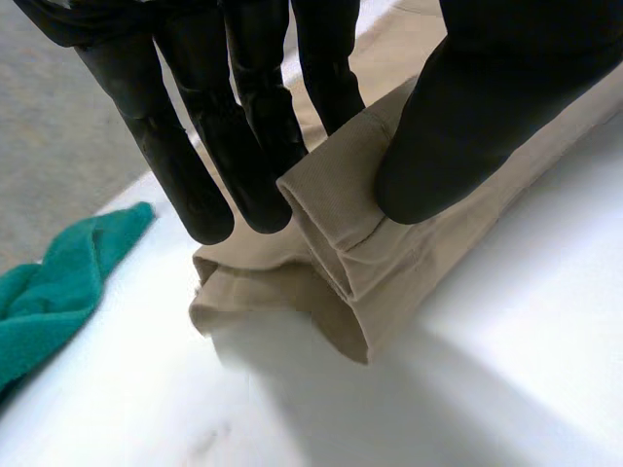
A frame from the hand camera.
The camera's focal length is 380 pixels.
The depth of the point at (180, 417) exceeds that of the point at (563, 261) by 4 cm.
Of the point at (95, 341) and the point at (405, 359), the camera is farther from the point at (95, 341).
In this image, the depth of the point at (35, 239) is roughly 63 cm.
The point at (67, 176) appears at a camera distance of 63 cm.
The point at (90, 209) lies at roughly 66 cm from the camera.
